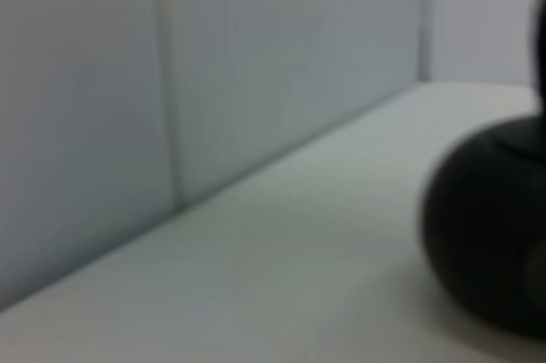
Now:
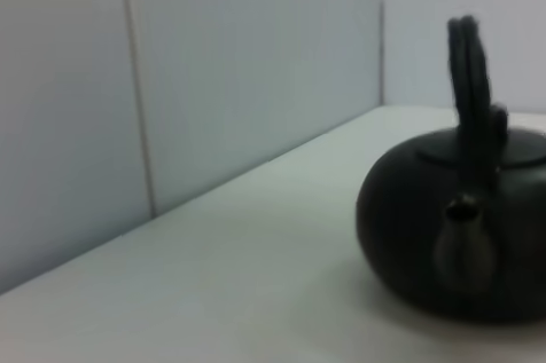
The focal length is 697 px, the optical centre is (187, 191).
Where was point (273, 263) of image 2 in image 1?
[317, 267]
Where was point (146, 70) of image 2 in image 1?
[173, 48]
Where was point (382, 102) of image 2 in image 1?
[425, 79]
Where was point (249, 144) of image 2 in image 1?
[285, 128]
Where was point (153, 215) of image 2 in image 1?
[179, 208]
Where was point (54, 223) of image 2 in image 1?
[72, 221]
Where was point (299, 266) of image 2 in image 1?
[348, 271]
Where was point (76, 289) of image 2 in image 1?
[96, 295]
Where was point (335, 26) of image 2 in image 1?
out of view
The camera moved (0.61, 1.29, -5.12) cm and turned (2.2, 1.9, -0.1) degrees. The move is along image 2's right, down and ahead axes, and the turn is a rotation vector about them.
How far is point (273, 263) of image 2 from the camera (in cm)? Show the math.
In image 1: (317, 267)
Lens distortion: small
Without the rotation = (317, 267) rotated by (-2.2, -1.9, 0.1) degrees = (294, 294)
Shift in y = 294 - 263 = 31 px
Pixels from centre = 294 - 191 = 103 px
Depth = (focal length * move down - pixels from centre * move ahead) / shift = (697 * 1.29 - 103 * (-5.12)) / 31 = (899.13 - (-527.36)) / 31 = 1426.49 / 31 = 46.0 cm
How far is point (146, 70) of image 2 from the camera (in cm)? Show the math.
In image 1: (173, 48)
Lens distortion: small
Without the rotation = (173, 48) rotated by (-2.2, -1.9, 0.1) degrees = (150, 75)
Shift in y = 75 - 70 = 5 px, too small to triangulate
Estimated depth: about 52.8 cm
